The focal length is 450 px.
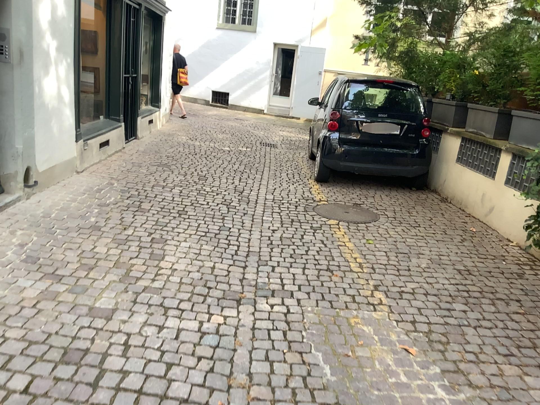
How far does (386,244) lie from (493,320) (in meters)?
1.34

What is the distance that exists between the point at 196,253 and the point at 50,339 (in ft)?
4.68

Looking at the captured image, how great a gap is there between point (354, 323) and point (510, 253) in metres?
2.28

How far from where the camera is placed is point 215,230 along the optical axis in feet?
13.3

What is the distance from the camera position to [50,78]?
4.33 meters

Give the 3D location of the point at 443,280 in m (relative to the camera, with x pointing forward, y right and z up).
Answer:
(3.43, 1.36, -0.60)

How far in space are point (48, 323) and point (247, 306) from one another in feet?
3.67

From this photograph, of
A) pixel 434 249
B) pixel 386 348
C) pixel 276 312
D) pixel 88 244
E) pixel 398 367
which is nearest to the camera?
pixel 398 367

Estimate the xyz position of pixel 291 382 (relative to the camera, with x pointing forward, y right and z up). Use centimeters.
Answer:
(215, 12, -86)

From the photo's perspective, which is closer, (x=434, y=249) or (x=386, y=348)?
(x=386, y=348)

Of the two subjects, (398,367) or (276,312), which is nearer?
(398,367)

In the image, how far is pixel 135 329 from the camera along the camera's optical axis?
94.5 inches

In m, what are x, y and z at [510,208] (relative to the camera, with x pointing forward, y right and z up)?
(4.70, 2.56, -0.06)

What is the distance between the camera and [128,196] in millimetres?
4656

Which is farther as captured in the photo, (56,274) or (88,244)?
(88,244)

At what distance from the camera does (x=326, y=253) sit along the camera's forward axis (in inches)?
150

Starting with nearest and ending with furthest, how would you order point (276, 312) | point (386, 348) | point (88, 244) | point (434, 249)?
point (386, 348)
point (276, 312)
point (88, 244)
point (434, 249)

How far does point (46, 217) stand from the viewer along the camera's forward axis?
12.3 ft

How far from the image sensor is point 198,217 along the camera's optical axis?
4.34 metres

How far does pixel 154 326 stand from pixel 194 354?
316 mm

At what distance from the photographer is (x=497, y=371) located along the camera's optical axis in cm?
238

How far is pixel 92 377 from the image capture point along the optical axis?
1.99 metres

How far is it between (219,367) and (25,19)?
3285 mm
